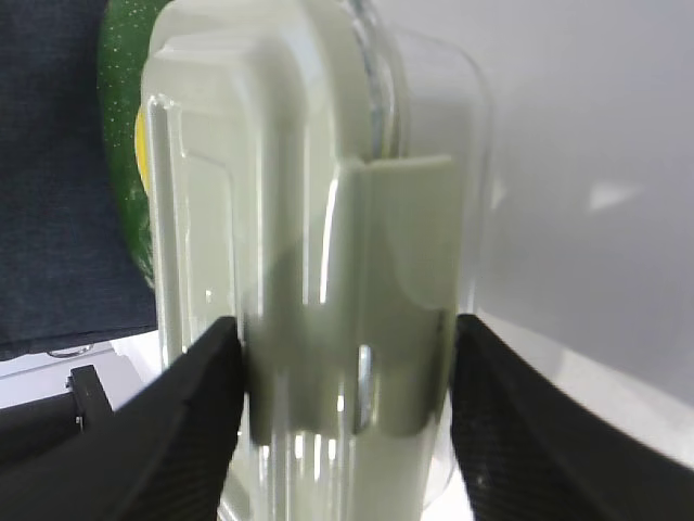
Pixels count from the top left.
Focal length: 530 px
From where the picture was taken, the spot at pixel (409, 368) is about 4.2 inches away.
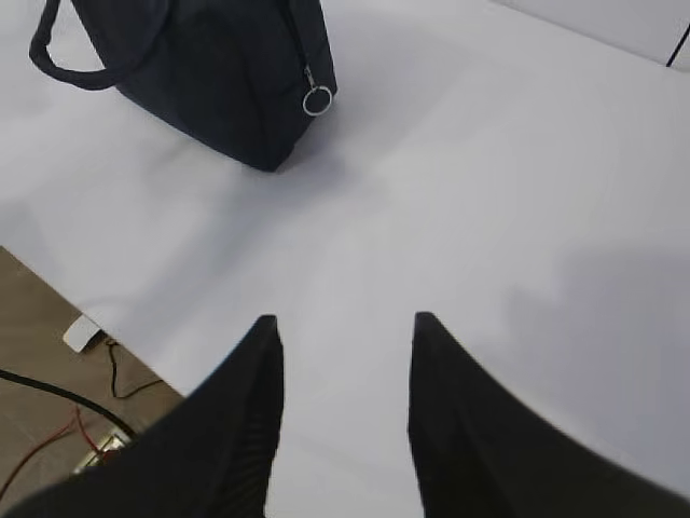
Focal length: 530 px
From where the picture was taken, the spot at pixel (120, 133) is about 21.8 inches away.
